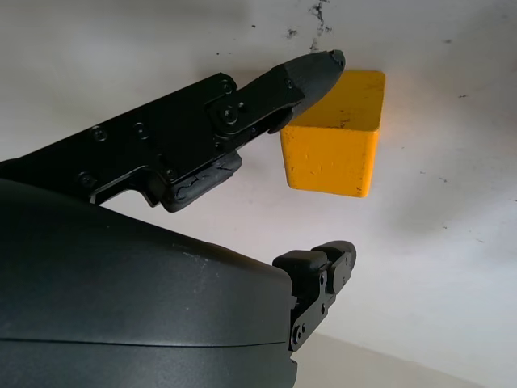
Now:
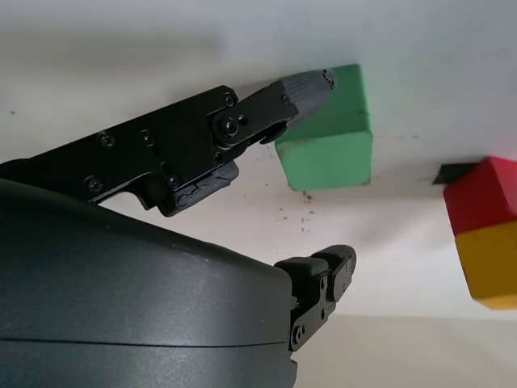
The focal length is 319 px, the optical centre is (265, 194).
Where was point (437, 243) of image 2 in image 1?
[484, 232]
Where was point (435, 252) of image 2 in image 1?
[474, 249]
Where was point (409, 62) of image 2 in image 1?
out of view
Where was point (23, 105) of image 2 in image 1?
out of view
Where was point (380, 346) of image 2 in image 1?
[350, 372]
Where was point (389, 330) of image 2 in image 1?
[366, 356]
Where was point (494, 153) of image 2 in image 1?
out of view
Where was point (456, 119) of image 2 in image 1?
out of view
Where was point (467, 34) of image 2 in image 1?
out of view
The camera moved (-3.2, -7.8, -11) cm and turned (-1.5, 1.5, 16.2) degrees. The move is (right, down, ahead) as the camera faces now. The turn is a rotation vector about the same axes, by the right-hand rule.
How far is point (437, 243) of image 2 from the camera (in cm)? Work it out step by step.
Match in image 1: (484, 232)
Lens distortion: small
With the camera's turn undone = (484, 232) rotated by (1.5, -1.5, -16.2) degrees = (473, 163)
Disparity in y = 163 - 243 = -80 px
Pixels from centre = 163 - 194 = -31 px
Depth = (focal length · move down - pixels from centre · move ahead) / disparity = (319 · (-7.8) - (-31) · (-11)) / (-80) = (-2488.2 - 341) / (-80) = -2829.2 / (-80) = 35.4 cm
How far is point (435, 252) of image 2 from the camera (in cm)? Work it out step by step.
Match in image 1: (474, 249)
Lens distortion: small
With the camera's turn undone = (474, 249) rotated by (1.5, -1.5, -16.2) degrees = (468, 182)
Disparity in y = 182 - 252 = -70 px
Pixels from centre = 182 - 194 = -12 px
Depth = (focal length · move down - pixels from centre · move ahead) / disparity = (319 · (-7.8) - (-12) · (-11)) / (-70) = (-2488.2 - 132) / (-70) = -2620.2 / (-70) = 37.4 cm
